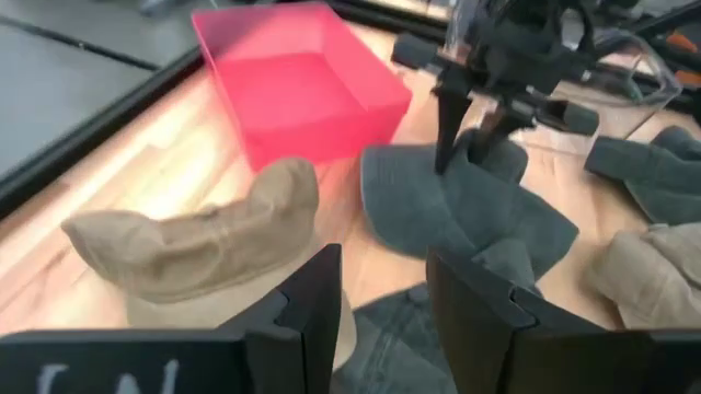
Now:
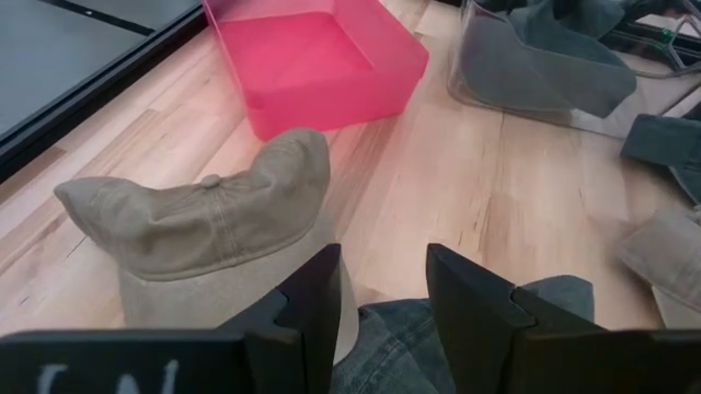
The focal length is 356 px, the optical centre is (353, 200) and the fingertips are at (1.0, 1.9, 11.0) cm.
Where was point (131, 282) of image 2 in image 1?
[142, 307]
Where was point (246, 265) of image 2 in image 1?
[252, 282]
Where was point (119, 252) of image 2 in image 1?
[128, 280]
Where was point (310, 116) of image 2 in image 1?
[303, 150]
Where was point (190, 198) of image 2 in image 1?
[192, 225]
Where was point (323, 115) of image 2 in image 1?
[315, 149]
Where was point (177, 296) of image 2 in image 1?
[188, 315]
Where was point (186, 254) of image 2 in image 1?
[195, 275]
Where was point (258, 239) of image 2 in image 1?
[261, 258]
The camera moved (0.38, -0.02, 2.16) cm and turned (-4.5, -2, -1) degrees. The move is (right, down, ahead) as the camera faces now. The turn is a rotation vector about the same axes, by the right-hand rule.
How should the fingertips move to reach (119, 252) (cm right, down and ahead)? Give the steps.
Match in image 1: (128, 280)
Lens distortion: small
Corrected for the turn = (128, 280) rotated by (4.5, 2, 1) degrees = (147, 246)
Disparity in x = 147 − 119 = 28 px
Pixels from centre = 147 − 353 = -206 px
Depth = (focal length × move right − pixels from centre × move ahead) / disparity = (356 × 0.38 − (-206) × 2.16) / 28 = (135.28 − (-444.96)) / 28 = 580.24 / 28 = 20.7 cm
Right of the camera = (x − centre x) × depth / focal length = (119 − 353) × 20.7 / 356 = -13.6 cm
Down from the camera = (y − centre y) × depth / focal length = (252 − 200) × 20.7 / 356 = 3.0 cm
Offset = (right, down, depth) − fingertips = (-13.6, 3.0, 20.7) − (1.0, 1.9, 11.0) = (-14.6, 1.1, 9.7) cm
Would the fingertips close on that exact spot? no
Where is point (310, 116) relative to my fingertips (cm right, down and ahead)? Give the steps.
Match in image 1: (303, 150)
Lens distortion: small
Corrected for the turn = (303, 150) rotated by (4.5, 2, 1) degrees = (316, 121)
Disparity in x = 316 − 310 = 6 px, too small to triangulate
Depth by eye ≈ 33.4 cm
Right of the camera = (x − centre x) × depth / focal length = (310 − 353) × 33.4 / 356 = -4.0 cm
Down from the camera = (y − centre y) × depth / focal length = (116 − 200) × 33.4 / 356 = -7.9 cm
Offset = (right, down, depth) − fingertips = (-4.0, -7.9, 33.4) − (1.0, 1.9, 11.0) = (-5.0, -9.8, 22.4) cm
Would the fingertips close on that exact spot? no
